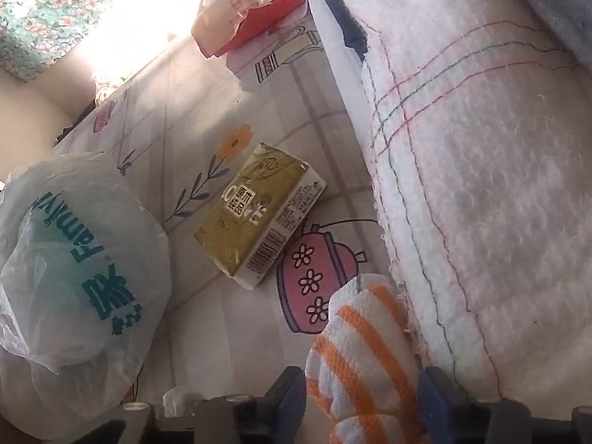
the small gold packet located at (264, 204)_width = 7.2 centimeters
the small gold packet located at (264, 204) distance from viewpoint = 24.6 centimeters
